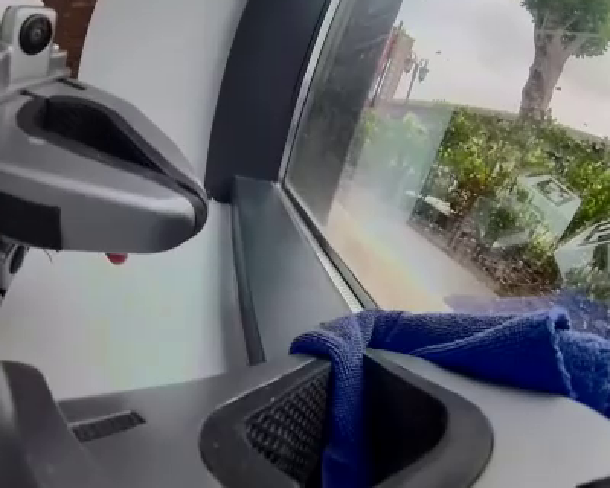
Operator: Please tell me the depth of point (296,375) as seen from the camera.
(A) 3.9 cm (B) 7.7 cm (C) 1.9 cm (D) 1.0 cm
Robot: B
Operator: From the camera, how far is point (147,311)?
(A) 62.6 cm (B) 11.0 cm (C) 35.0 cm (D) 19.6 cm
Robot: D
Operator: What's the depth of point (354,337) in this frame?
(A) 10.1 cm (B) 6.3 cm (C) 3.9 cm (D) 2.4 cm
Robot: A
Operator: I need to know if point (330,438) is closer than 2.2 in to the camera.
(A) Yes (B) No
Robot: B
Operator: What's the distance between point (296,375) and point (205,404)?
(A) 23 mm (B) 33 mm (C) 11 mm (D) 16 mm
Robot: B
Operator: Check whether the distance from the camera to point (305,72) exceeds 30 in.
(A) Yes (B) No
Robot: B
